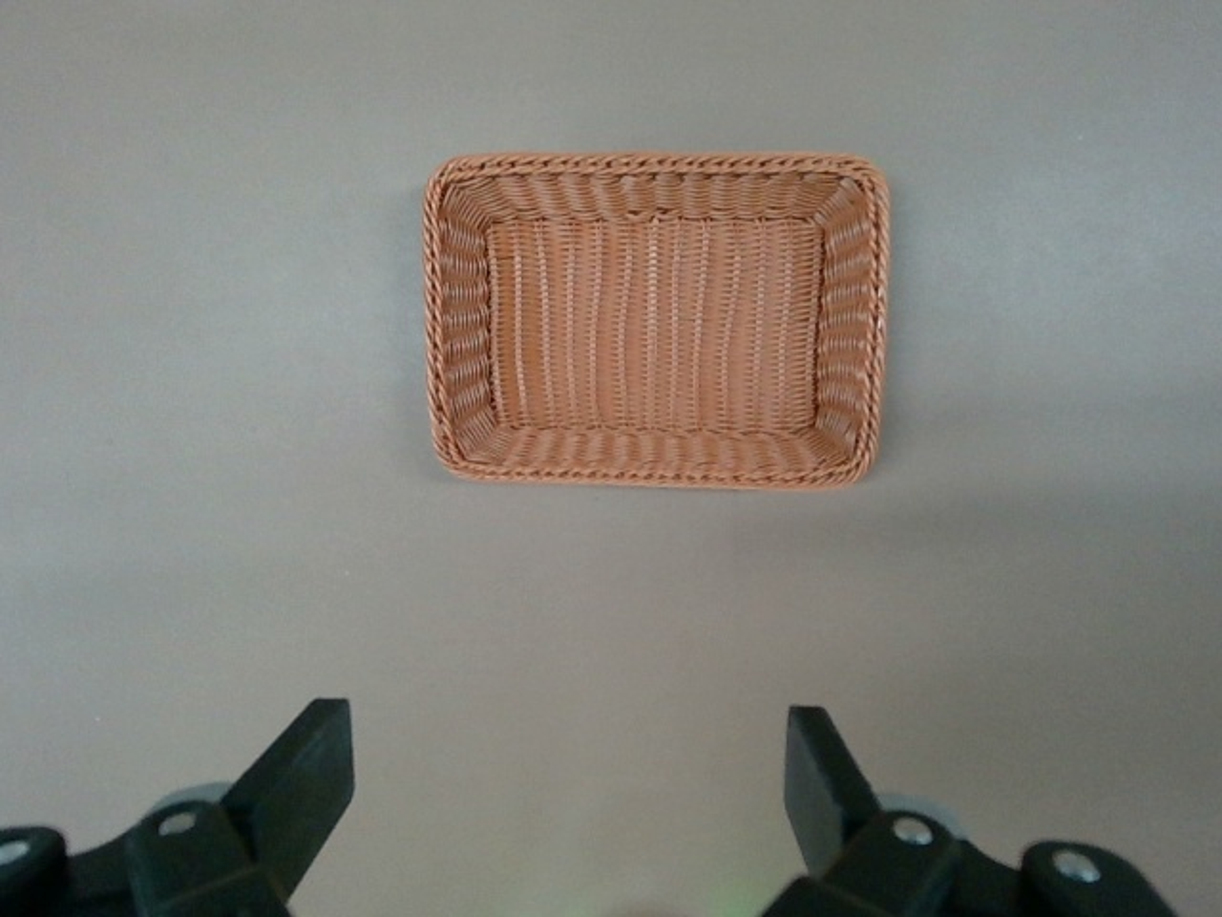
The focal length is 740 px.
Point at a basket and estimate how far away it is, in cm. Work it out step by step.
Location: (646, 316)
Endpoints: (426, 320), (883, 320)
Apparent span = 883 − 426 = 457 px
Physical span ≈ 34.1 cm
Depth = focal length × physical span ÷ apparent span = 740 × 34.1 ÷ 457 = 55.2 cm
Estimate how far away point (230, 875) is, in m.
0.09
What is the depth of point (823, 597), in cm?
64.3
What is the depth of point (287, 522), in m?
0.67
